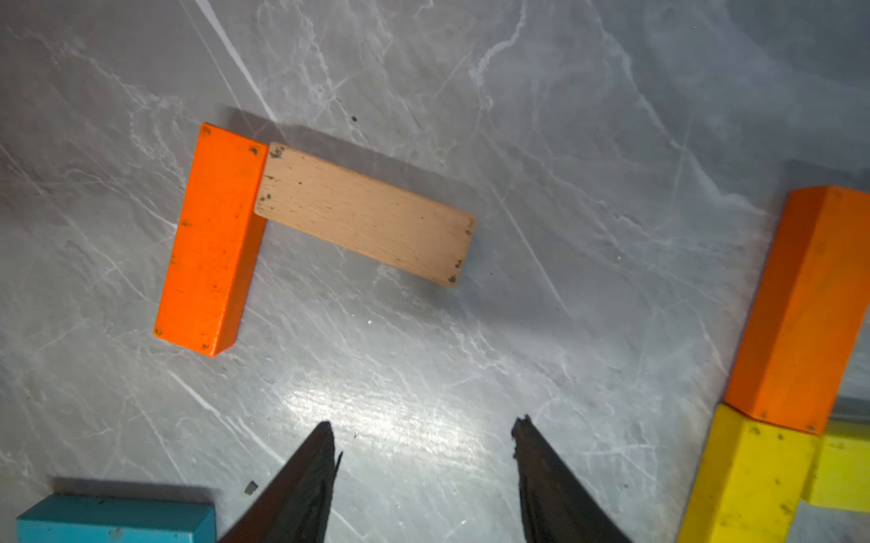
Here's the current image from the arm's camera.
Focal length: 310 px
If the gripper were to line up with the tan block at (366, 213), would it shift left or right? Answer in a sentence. With the gripper as reference, the tan block at (366, 213) sits to the left.
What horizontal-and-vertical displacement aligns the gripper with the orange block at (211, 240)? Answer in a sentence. Getting the TCP in line with the orange block at (211, 240) takes 9.1 cm left and 3.9 cm up.
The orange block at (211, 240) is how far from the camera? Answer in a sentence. The distance from the camera to the orange block at (211, 240) is 12.8 cm.
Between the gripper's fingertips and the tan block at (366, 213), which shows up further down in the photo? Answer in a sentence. The gripper's fingertips are further down in the photo.
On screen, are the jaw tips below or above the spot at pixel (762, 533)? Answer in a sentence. The jaw tips appear above the spot at pixel (762, 533) in the picture.
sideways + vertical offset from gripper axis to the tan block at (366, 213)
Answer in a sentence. In the gripper frame, pointing the fingers straight at the tan block at (366, 213) calls for a shift of 2.5 cm left and 5.0 cm up.
